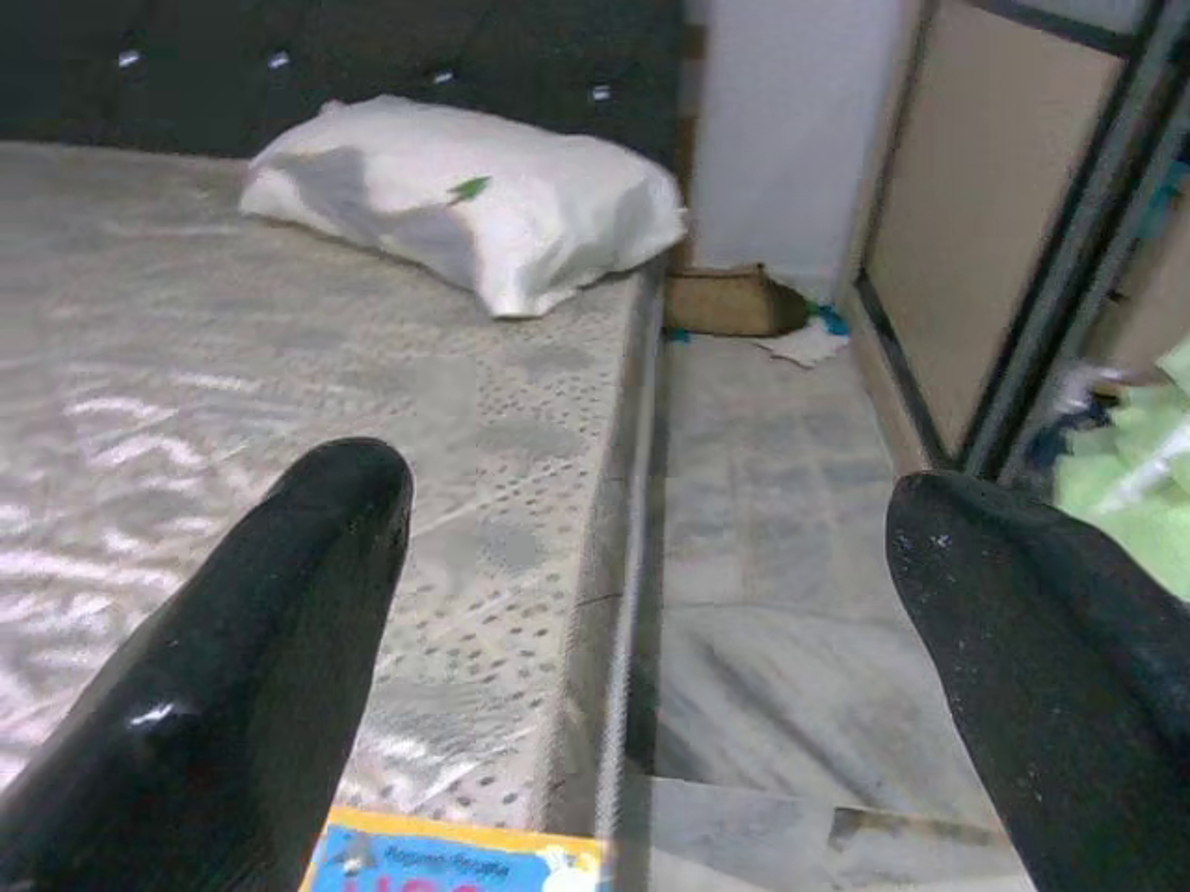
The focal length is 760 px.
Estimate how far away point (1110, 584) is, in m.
0.069
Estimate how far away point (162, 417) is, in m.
0.729
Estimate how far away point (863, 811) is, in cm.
88.6
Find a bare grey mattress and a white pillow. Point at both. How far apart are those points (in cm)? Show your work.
Bare grey mattress: pixel (188, 342), depth ~ 84.7 cm
White pillow: pixel (517, 212), depth ~ 92.7 cm
Difference across the image ~ 39.7 cm
Depth difference = 92.7 - 84.7 = 8.0 cm
Total distance = sqrt(difference across the image**2 + depth difference**2) = sqrt(39.7**2 + 8.0**2) = 40.5 cm
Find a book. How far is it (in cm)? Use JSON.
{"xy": [369, 853], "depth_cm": 39.9}
